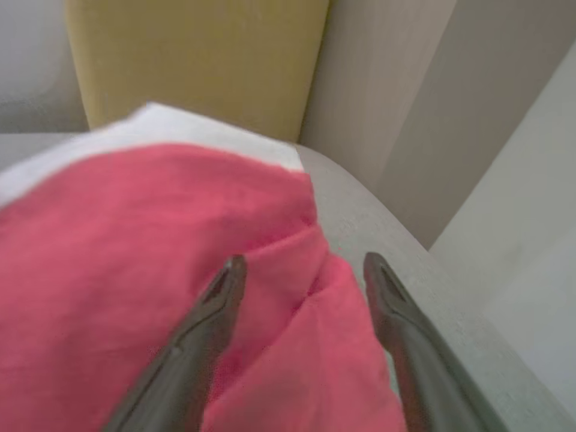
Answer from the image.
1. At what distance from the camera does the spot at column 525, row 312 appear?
43 cm
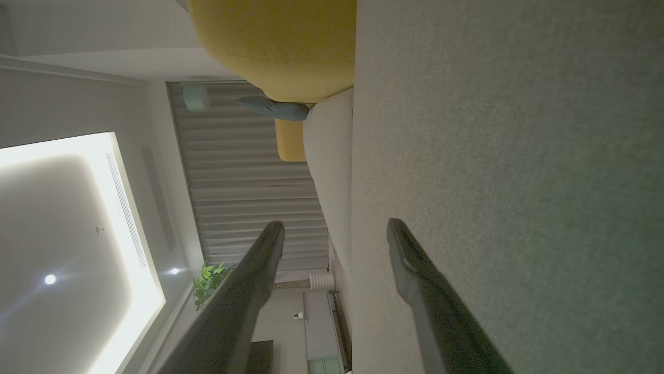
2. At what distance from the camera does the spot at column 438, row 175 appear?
17 cm
